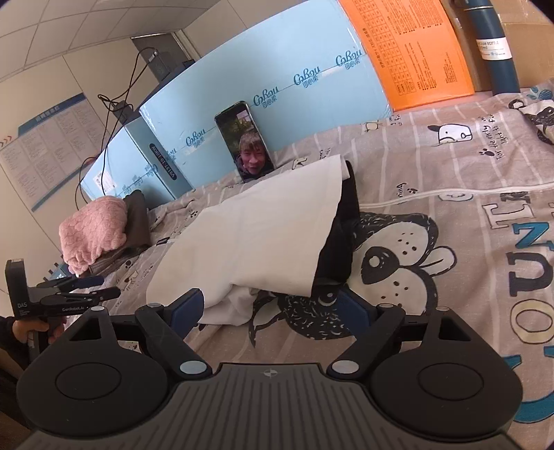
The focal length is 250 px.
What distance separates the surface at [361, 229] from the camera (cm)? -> around 23 cm
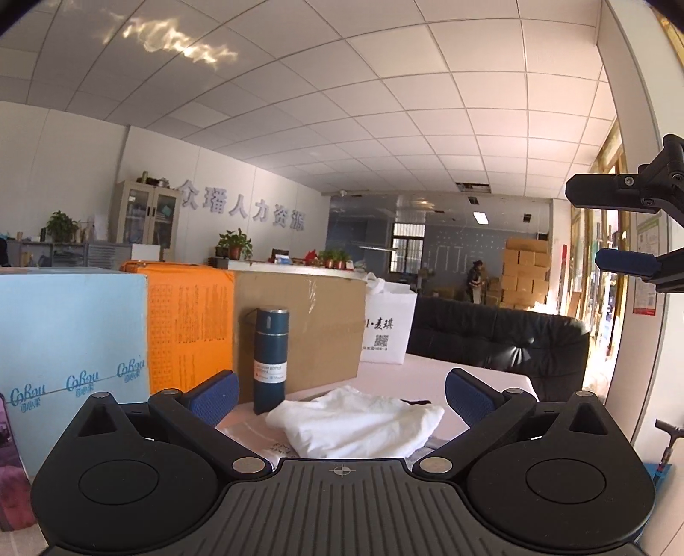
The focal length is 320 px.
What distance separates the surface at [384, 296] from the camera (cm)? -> around 98 cm
